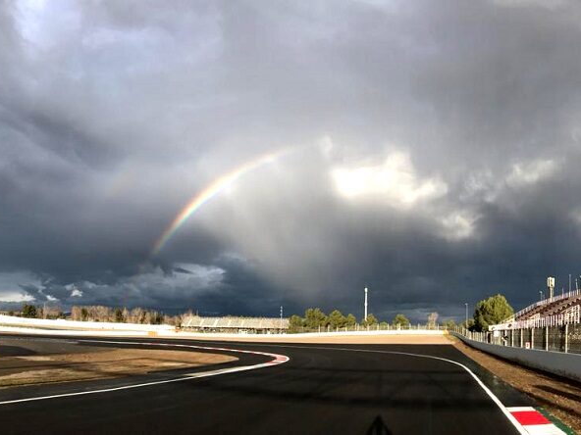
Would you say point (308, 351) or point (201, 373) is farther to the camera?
point (308, 351)

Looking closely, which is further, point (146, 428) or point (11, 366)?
point (11, 366)

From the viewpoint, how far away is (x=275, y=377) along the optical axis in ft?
69.1

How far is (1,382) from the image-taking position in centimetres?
1803

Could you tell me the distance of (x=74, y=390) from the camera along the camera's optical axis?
15.6 m

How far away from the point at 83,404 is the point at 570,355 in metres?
18.9

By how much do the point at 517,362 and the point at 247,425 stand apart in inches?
1076

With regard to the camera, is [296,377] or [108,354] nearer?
[296,377]

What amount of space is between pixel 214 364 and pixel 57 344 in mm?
29047

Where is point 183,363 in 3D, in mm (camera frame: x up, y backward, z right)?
(-8042, -29758, -5880)

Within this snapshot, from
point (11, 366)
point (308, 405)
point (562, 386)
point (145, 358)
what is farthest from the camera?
point (145, 358)

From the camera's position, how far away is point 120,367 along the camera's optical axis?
25759 millimetres

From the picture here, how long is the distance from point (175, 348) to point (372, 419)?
1531 inches

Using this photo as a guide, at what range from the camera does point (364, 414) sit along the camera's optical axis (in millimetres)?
11656

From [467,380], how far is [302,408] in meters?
10.5

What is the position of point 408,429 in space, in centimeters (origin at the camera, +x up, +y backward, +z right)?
(-392, -997, 218)

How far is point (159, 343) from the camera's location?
2271 inches

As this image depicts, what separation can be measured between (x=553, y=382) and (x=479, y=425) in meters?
12.4

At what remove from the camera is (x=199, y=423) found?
1034 cm

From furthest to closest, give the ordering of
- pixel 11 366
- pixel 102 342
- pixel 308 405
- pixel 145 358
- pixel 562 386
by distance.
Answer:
1. pixel 102 342
2. pixel 145 358
3. pixel 11 366
4. pixel 562 386
5. pixel 308 405

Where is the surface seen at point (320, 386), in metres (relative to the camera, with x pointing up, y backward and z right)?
(-5.61, -17.92, 0.99)

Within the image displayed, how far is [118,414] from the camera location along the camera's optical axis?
36.9 ft

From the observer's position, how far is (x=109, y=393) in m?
15.0
